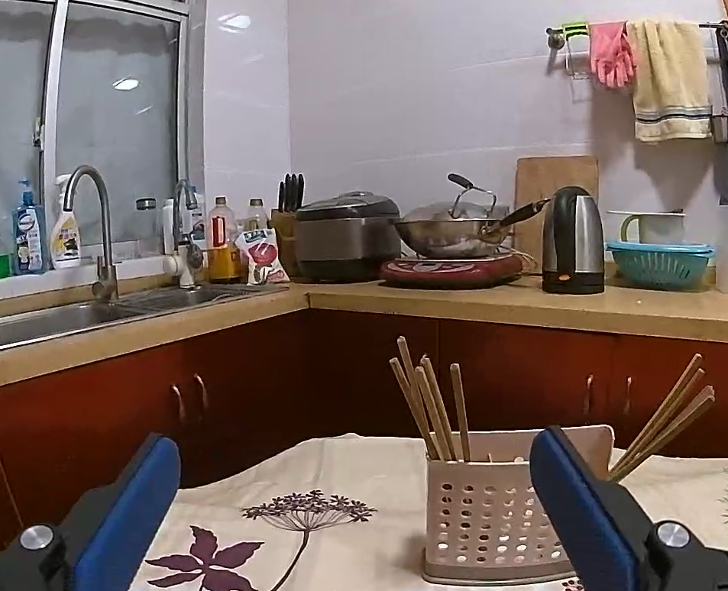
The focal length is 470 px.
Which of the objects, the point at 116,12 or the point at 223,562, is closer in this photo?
the point at 223,562

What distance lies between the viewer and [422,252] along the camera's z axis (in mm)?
1188

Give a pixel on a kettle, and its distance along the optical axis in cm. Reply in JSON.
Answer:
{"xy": [571, 239], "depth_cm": 91.7}

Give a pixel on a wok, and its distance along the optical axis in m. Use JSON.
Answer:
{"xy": [458, 232], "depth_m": 1.131}

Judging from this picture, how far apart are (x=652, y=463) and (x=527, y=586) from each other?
365 mm

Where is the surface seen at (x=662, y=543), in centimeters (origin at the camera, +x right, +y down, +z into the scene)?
(5.7, 4.6, 6.6)

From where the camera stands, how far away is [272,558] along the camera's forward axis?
44.3 centimetres

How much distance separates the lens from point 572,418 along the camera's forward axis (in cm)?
80.9

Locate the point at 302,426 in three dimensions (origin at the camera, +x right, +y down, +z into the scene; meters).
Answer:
(-0.157, 0.338, 1.170)

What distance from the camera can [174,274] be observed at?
138.9 centimetres

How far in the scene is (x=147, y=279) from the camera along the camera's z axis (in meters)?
1.35

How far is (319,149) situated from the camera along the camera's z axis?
5.878 feet

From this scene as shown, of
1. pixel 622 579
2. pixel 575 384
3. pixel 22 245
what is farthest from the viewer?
pixel 22 245

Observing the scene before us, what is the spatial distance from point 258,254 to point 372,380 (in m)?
0.54

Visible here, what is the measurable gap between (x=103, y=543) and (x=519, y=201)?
4.643 ft

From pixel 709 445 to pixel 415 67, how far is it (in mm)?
1436

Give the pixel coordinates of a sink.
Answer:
(60, 322)

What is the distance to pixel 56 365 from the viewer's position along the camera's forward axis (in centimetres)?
63.6

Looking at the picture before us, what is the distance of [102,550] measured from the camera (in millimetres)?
69

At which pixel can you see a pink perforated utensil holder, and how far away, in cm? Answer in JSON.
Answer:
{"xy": [485, 523], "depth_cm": 37.8}

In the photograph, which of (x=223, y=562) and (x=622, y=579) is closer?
(x=622, y=579)
